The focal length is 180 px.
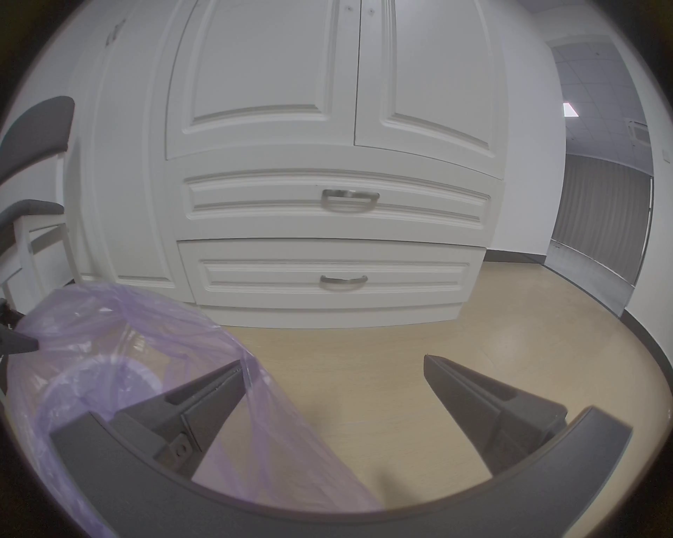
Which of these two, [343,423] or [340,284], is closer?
[343,423]

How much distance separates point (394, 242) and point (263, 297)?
33.3 centimetres

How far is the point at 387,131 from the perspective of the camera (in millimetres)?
287

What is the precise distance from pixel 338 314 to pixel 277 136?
426 millimetres

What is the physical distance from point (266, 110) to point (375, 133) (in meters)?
0.209

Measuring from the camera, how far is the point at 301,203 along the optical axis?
333mm

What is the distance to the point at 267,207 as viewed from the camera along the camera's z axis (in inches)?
13.03

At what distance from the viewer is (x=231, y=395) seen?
63 mm

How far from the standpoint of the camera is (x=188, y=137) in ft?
0.814

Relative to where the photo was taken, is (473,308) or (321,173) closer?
(321,173)

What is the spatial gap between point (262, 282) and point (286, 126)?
0.332 meters

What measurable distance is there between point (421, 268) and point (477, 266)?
0.187 m

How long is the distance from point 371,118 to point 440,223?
0.261 m

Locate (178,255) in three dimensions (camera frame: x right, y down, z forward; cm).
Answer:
(-38.1, -3.3, 35.4)

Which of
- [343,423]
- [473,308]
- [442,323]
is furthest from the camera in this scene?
[473,308]

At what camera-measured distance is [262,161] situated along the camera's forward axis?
11.43 inches

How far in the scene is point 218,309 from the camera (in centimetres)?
43.8

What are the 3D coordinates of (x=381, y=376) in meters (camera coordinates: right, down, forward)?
(0.101, 0.237, 0.365)

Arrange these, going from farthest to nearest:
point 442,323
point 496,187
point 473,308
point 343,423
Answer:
point 473,308
point 442,323
point 496,187
point 343,423

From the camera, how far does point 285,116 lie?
0.262 m

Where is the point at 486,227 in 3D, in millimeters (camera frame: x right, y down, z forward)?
(385, -108, 377)

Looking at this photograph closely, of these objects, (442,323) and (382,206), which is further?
(442,323)

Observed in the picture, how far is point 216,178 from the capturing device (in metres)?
0.292
